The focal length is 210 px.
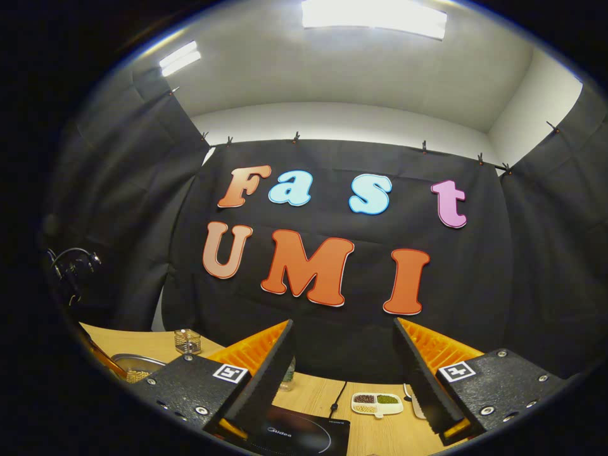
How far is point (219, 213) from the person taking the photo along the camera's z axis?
0.97 metres

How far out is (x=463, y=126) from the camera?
6.026 ft

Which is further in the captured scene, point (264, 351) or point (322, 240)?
point (322, 240)

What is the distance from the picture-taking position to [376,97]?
2.02m

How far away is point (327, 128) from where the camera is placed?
2069 mm

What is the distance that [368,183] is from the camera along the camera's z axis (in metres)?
0.84

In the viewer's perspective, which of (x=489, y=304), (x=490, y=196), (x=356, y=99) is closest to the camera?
(x=489, y=304)

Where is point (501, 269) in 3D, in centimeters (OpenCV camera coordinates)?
(80.9, 19.9, 51.9)

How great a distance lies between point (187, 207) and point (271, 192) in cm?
51.7

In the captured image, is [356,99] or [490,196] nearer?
[490,196]

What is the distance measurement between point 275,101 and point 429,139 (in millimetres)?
2187

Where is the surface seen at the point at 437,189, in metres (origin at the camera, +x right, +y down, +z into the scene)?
(0.595, -0.206, 0.756)

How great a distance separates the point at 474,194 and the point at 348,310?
2.796ft

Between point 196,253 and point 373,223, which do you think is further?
point 196,253

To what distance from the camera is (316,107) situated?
224.6 centimetres

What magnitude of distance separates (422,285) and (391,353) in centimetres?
33.4

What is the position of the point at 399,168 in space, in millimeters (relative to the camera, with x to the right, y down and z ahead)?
(444, -330, 851)

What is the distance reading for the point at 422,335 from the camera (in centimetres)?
9.6

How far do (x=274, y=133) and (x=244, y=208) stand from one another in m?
1.66

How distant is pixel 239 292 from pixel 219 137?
7.815 feet

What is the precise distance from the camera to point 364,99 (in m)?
2.10

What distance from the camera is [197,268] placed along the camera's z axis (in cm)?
91.0

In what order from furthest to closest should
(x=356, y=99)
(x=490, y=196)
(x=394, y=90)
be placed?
1. (x=356, y=99)
2. (x=394, y=90)
3. (x=490, y=196)
